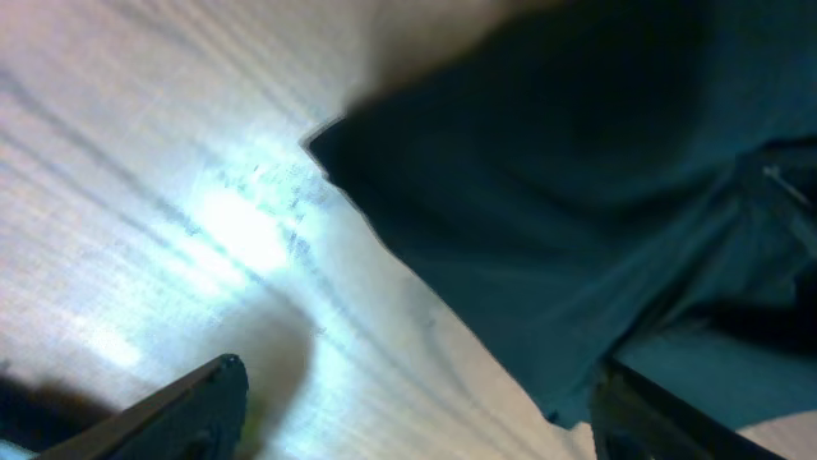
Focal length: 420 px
(1) Teleop check — nudging the hand 0.2 m forward, would it still be short of the dark fabric @ [540, 173]?
Solution: No
(2) In gripper terms, how much left/right and up/down until the tool tip points at the dark fabric @ [540, 173] (m)?
Solution: Right: 0.064 m, up: 0.008 m
